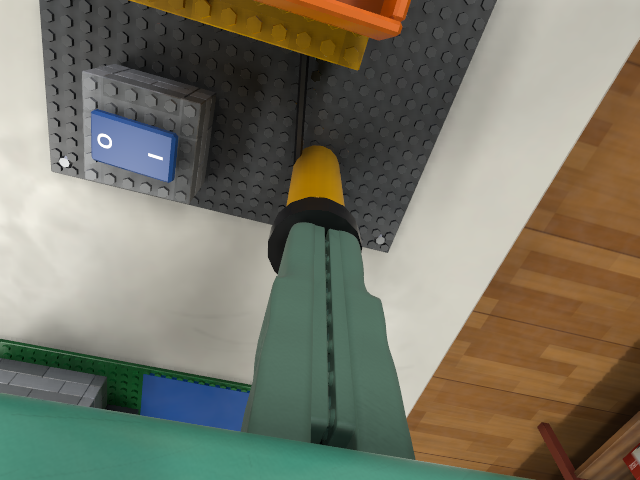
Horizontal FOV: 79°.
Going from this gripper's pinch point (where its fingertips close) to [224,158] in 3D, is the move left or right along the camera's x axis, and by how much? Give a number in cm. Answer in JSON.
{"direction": "left", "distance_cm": 5.0}

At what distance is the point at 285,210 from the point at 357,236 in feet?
0.08

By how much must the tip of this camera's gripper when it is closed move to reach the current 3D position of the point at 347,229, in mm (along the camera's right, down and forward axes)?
(10, 1, -21)

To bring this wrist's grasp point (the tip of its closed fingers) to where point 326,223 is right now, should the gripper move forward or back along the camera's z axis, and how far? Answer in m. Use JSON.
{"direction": "back", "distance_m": 0.022}

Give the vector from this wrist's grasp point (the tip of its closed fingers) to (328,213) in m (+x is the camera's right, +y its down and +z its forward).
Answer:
(0.003, -0.004, -0.024)

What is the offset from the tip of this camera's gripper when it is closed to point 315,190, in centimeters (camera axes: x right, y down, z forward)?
(-0.1, -1.4, 0.0)

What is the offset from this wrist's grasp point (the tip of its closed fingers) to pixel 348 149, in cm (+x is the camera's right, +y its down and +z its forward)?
(1.5, -4.3, 5.4)

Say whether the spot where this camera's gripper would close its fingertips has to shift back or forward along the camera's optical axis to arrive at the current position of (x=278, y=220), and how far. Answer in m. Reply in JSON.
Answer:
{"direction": "back", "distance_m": 0.019}

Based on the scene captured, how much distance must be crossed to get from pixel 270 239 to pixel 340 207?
0.03 m

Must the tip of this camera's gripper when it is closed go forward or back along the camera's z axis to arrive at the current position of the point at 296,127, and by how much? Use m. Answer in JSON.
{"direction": "forward", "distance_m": 0.039}

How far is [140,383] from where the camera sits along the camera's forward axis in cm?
28.9

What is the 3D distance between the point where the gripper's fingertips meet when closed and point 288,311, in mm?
65

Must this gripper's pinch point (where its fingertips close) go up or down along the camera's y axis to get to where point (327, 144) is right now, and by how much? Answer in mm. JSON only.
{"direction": "up", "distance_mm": 45}

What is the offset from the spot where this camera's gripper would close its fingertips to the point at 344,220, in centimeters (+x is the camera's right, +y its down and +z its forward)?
(0.8, -0.2, -2.2)

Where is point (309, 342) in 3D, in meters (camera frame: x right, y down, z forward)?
(-0.002, 0.021, 0.078)

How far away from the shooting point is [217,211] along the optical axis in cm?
21.8

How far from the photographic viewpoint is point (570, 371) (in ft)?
4.72

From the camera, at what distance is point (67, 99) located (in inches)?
7.39

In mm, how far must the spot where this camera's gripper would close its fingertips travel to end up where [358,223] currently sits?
79
